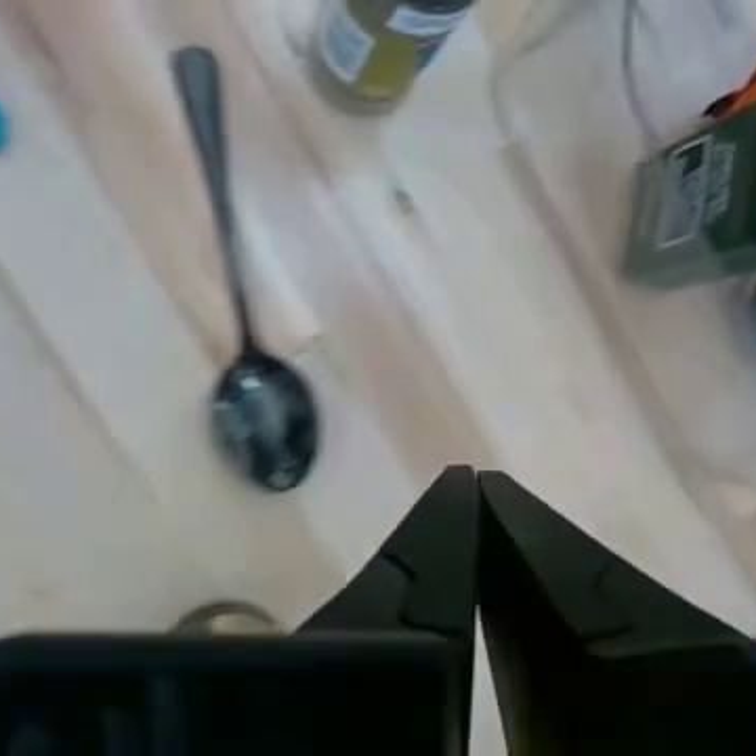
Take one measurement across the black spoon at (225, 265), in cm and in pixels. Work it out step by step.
Physical size ≈ 17.2 cm
Edge pixels: (172, 53), (282, 493)
Apparent size = √((282 - 172)² + (493 - 53)²) = 454 px
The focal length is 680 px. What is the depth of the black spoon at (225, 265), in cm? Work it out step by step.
Distance from the camera = focal length × physical size / apparent size = 680 × 17.2 / 454 = 25.8 cm
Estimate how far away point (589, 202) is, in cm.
31.5
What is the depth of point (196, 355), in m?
0.259
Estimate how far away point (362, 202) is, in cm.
28.1
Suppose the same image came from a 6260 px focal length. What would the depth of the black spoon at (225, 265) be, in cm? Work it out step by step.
Distance from the camera = focal length × physical size / apparent size = 6260 × 17.2 / 454 = 237.2 cm
